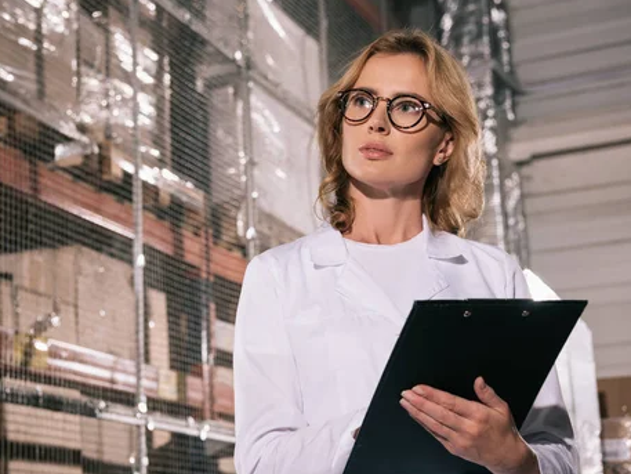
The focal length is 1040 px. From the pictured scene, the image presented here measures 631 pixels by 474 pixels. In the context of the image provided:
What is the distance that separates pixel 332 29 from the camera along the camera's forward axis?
693cm

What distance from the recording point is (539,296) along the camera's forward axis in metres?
3.11

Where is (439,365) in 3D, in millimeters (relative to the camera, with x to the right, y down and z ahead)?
(158, 164, 1330)

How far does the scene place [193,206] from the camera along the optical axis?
199 inches

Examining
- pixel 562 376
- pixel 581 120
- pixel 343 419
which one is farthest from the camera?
pixel 581 120

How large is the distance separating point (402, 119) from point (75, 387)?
2677 mm

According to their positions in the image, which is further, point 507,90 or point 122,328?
point 507,90

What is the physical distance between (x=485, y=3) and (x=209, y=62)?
109 inches

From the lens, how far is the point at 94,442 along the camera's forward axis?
4208 millimetres

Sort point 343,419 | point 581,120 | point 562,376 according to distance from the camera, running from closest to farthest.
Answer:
point 343,419
point 562,376
point 581,120

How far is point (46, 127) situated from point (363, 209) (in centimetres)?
274

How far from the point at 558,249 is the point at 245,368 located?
20.3 ft

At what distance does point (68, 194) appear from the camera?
419 cm

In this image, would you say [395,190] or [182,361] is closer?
[395,190]

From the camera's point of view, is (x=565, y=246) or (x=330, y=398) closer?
(x=330, y=398)

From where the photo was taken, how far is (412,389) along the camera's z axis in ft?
4.37

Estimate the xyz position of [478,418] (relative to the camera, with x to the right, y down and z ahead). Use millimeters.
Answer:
(210, 234, 1350)

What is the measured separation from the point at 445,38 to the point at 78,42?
3723mm

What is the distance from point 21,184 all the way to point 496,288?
102 inches

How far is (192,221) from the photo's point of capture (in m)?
5.07

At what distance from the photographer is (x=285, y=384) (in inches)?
59.3

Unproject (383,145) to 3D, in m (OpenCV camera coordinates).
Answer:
(0.11, -0.15, 1.73)

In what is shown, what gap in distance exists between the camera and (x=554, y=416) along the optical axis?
1.63 meters
